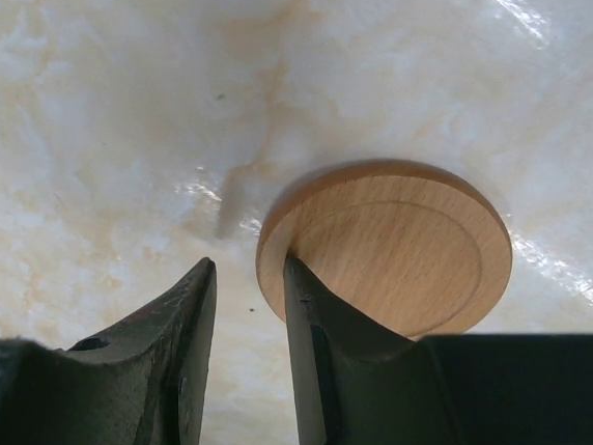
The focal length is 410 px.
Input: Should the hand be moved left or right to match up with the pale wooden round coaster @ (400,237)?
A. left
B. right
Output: B.
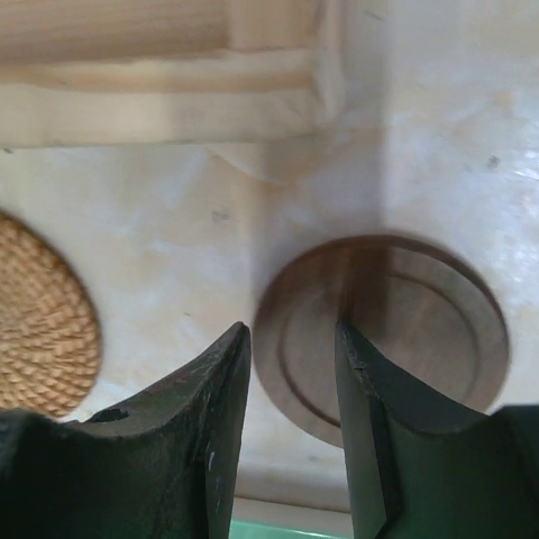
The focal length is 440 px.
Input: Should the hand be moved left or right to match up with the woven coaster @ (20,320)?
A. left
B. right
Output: A.
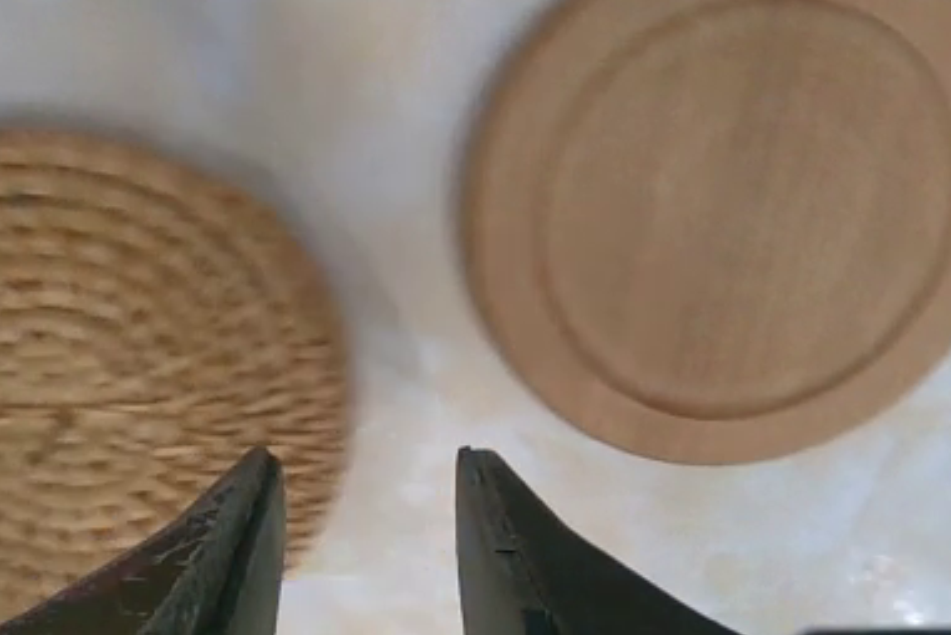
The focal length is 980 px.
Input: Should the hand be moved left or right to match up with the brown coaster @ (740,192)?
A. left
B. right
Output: B.
